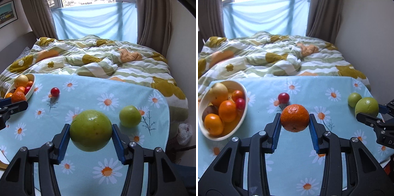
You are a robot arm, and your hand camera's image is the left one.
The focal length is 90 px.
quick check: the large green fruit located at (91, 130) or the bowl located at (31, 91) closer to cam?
The large green fruit is closer to the camera.
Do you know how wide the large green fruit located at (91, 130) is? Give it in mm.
roughly 52 millimetres
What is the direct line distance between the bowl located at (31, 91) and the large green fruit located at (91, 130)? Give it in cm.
About 31.0 centimetres, straight-line.
